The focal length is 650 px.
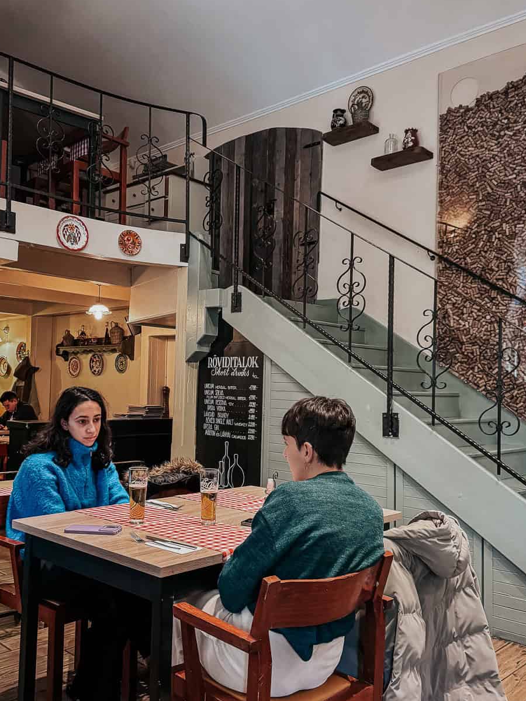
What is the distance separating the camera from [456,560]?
6.92 ft

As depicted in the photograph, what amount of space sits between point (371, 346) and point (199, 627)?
3.63 meters

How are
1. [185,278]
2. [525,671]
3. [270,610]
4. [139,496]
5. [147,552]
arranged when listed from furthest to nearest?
1. [185,278]
2. [525,671]
3. [139,496]
4. [147,552]
5. [270,610]

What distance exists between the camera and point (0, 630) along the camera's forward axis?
3420 mm

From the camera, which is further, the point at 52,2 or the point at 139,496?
the point at 52,2

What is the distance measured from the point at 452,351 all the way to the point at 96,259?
311 cm

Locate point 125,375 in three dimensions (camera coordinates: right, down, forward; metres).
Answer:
(-2.14, 0.39, 10.09)

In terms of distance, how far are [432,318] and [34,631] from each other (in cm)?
376

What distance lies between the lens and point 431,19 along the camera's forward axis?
538 cm

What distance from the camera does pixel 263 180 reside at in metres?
6.19

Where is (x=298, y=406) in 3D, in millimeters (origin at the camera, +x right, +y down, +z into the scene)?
(112, 177, 2038)

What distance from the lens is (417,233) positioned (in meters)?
5.56

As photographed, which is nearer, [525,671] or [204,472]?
[204,472]

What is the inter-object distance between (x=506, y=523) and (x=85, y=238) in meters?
3.56

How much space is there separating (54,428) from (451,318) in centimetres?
350

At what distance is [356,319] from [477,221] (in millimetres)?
1301

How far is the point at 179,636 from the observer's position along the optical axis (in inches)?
79.0

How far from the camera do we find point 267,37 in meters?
6.05

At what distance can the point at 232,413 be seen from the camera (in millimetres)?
5358

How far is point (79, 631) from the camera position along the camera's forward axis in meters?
2.80

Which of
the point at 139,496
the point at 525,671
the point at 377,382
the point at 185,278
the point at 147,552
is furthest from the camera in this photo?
the point at 185,278

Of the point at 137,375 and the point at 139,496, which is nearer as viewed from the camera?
the point at 139,496

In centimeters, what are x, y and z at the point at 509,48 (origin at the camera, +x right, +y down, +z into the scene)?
(188, -232, 510)
